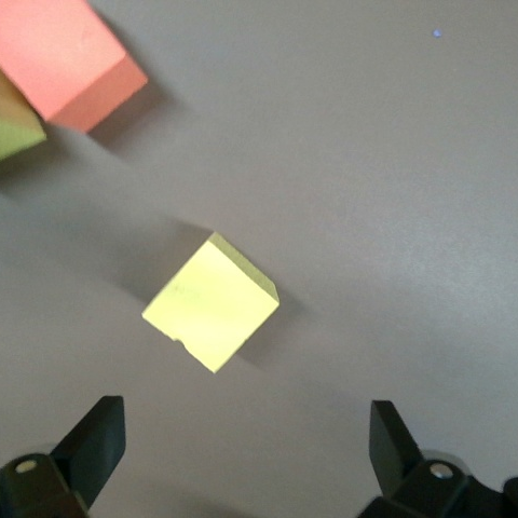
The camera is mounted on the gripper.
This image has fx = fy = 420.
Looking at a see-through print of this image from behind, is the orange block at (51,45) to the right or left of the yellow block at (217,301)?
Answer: right
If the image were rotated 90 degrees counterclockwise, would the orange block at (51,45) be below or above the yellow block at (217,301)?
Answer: below
